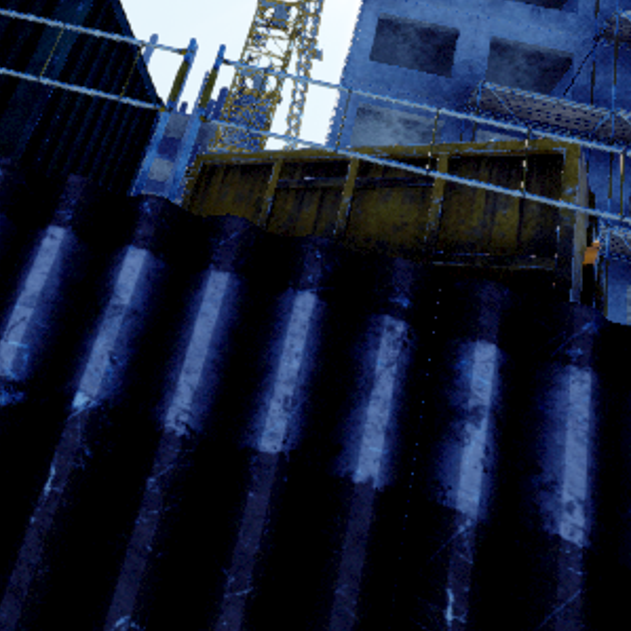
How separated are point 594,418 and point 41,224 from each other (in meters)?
3.24

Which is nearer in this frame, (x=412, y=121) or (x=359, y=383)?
(x=359, y=383)

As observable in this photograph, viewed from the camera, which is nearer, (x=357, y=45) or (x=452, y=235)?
(x=452, y=235)

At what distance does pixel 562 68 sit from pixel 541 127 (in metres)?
4.55

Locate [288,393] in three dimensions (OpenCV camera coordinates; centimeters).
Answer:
(-17, 38, 373)

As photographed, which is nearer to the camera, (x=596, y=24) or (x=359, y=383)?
(x=359, y=383)

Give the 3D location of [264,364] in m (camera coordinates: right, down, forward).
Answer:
(-0.30, 0.24, 3.82)

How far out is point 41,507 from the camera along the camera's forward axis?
135 inches

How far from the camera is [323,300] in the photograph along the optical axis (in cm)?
393

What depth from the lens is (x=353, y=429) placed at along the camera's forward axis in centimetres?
377

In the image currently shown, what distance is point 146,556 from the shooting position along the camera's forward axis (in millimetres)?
3447

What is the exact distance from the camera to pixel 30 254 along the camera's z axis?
379 cm

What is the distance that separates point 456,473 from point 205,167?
430 cm

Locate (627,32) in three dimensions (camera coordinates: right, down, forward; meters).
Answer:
(10.55, -9.77, 23.36)

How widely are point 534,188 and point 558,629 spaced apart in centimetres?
306

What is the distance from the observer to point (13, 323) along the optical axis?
3.62 m

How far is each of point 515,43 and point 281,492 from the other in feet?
78.8

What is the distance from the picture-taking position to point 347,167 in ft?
20.3

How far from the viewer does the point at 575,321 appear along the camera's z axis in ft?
13.2

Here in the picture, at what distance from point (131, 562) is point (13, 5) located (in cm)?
471

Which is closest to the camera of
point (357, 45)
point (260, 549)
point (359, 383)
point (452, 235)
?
point (260, 549)

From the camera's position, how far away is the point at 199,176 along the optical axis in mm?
6799

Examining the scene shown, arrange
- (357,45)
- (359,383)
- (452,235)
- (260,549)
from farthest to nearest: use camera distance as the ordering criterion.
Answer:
(357,45) → (452,235) → (359,383) → (260,549)
